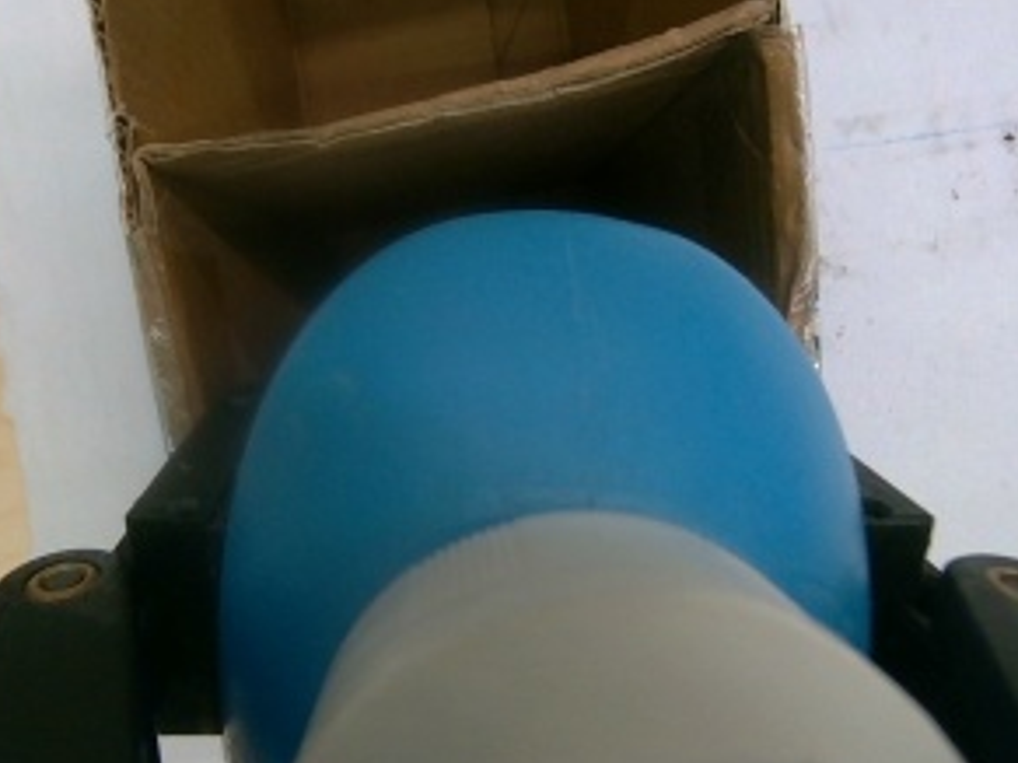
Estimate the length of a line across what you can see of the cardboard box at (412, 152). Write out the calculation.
True size ≈ 9.8 cm
Endpoints: (127, 200), (797, 89)
Size in pixels = √((797 − 127)² + (200 − 89)²) = 679 px
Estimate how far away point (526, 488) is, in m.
0.07
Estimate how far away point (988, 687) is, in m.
0.06
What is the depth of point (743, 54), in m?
0.11
